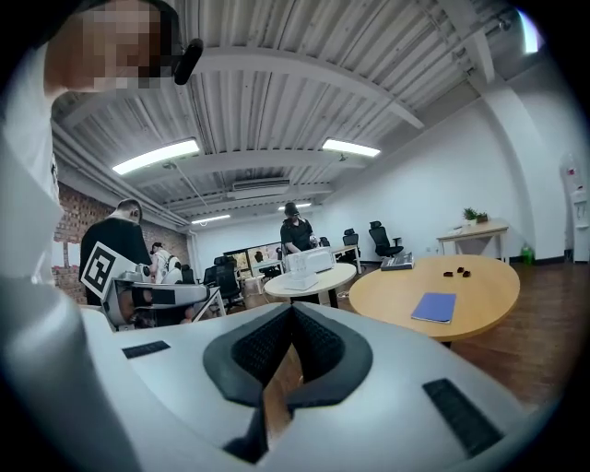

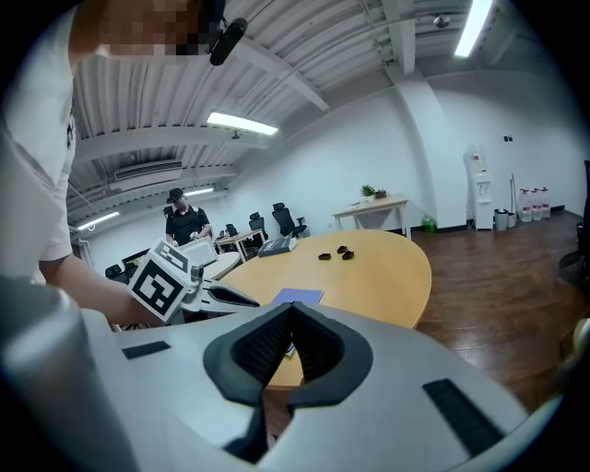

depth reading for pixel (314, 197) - 10.3 feet
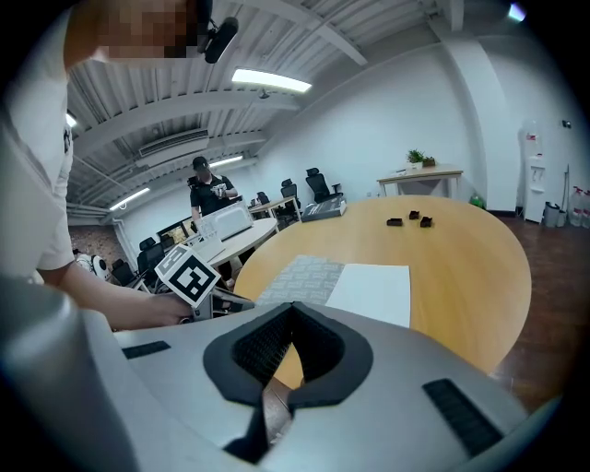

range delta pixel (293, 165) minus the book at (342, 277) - 11.4 feet
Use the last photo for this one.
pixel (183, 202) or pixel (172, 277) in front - Pixel (172, 277)
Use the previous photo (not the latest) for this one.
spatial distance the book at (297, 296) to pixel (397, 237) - 1.8 feet
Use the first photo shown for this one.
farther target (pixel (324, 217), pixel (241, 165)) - Pixel (324, 217)
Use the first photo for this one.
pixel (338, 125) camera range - 6.9 feet
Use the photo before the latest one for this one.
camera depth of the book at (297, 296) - 1.4 feet
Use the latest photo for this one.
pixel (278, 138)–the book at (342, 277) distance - 14.7 feet
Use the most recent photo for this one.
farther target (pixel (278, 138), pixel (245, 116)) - Pixel (278, 138)
